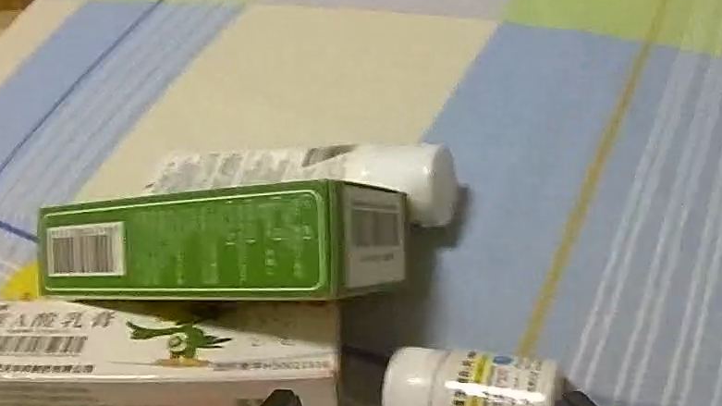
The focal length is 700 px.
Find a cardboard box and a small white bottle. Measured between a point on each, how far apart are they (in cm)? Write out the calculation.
Cardboard box: pixel (313, 240), depth: about 17.4 cm
Small white bottle: pixel (446, 395), depth: about 18.4 cm
Gap across the image: about 5.4 cm
Depth gap = 18.4 - 17.4 = 1.0 cm
Total distance = sqrt(gap across the image^2 + depth gap^2) = sqrt(5.4^2 + 1.0^2) = 5.5 cm
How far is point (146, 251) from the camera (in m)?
0.19
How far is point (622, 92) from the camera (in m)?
0.27
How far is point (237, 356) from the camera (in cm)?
18.9
